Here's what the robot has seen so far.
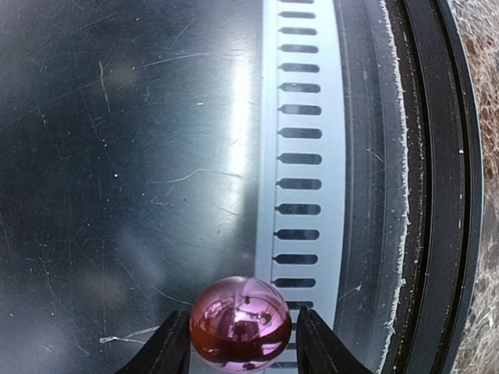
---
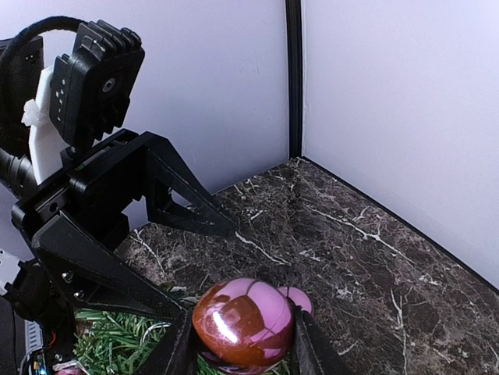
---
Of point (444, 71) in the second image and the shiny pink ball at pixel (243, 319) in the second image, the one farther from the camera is point (444, 71) in the second image.
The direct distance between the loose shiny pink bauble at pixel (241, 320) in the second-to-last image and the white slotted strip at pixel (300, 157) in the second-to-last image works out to 70 millimetres.
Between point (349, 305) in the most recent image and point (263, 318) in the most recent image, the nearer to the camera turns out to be point (263, 318) in the most recent image.
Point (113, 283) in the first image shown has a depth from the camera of 113 millimetres.
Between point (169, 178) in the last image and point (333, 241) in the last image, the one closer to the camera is point (169, 178) in the last image.
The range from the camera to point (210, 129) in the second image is 651 millimetres.
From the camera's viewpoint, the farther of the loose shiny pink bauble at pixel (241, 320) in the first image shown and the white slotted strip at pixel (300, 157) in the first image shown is the white slotted strip.
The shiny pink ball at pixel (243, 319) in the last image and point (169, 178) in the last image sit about 110 millimetres from each other.
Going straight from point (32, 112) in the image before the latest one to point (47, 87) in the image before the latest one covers 17 millimetres.
